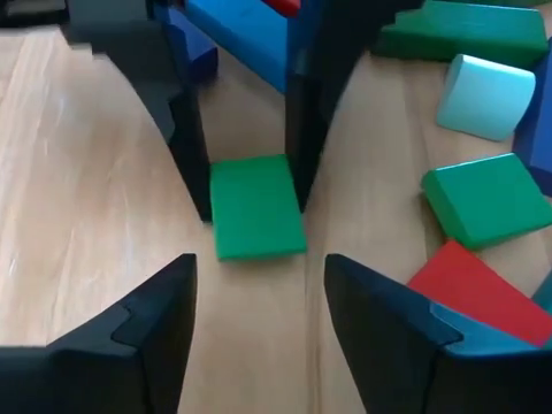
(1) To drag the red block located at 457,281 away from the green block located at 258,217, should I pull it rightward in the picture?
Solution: yes
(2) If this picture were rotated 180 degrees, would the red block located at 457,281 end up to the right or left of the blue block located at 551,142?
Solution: right
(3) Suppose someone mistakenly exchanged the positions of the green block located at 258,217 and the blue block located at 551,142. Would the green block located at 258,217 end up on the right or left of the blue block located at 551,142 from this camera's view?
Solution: right
